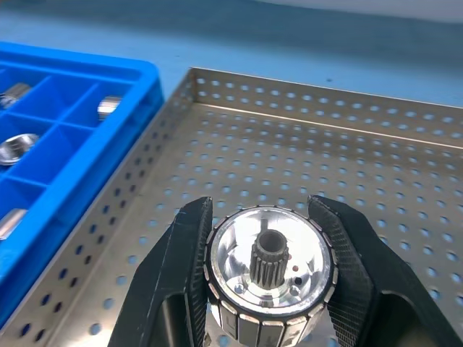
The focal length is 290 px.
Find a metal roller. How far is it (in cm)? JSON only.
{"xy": [270, 270], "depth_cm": 7.1}
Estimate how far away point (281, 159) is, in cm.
27.3
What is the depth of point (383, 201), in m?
0.241
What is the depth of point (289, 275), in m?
0.076
